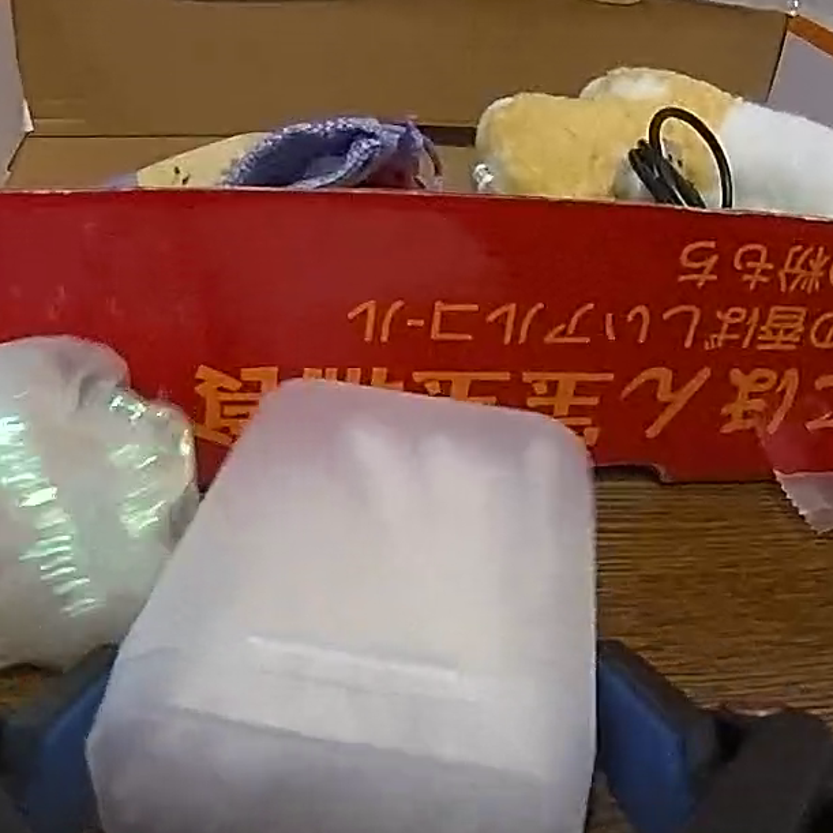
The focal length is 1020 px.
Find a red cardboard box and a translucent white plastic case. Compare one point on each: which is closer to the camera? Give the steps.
Red cardboard box: pixel (233, 301), depth ≈ 18.3 cm
Translucent white plastic case: pixel (370, 656), depth ≈ 12.2 cm
Depths: 12.2 < 18.3
Closer: translucent white plastic case
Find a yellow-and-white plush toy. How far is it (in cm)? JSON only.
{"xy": [710, 152], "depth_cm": 27.0}
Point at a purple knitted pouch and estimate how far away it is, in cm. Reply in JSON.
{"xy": [329, 152], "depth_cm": 20.1}
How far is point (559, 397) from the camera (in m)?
0.205
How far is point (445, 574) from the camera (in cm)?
13.6
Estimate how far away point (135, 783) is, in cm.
11.4
